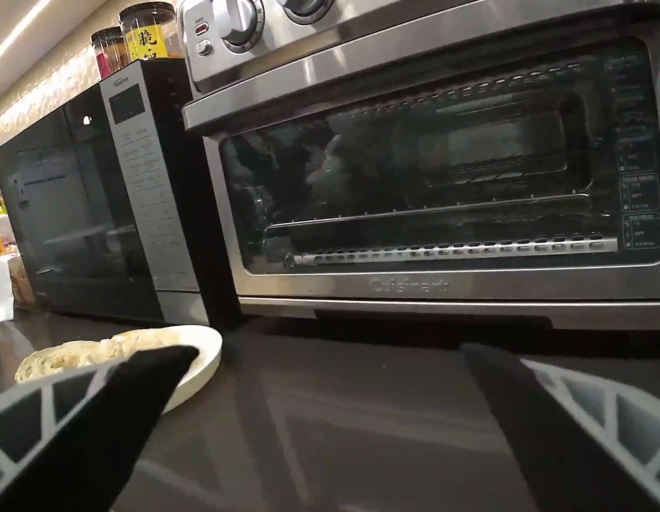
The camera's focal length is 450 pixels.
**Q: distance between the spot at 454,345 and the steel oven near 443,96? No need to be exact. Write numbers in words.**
one hundred ninety-nine millimetres

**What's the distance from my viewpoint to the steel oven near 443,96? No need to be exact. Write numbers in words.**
two hundred eighty-six millimetres

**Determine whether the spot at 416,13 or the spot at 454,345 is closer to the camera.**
the spot at 416,13

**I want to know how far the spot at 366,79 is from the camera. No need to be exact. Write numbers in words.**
two hundred eighty-four millimetres

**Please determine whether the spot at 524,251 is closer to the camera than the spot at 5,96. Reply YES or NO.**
YES

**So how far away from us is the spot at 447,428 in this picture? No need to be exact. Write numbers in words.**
two hundred sixty-nine millimetres

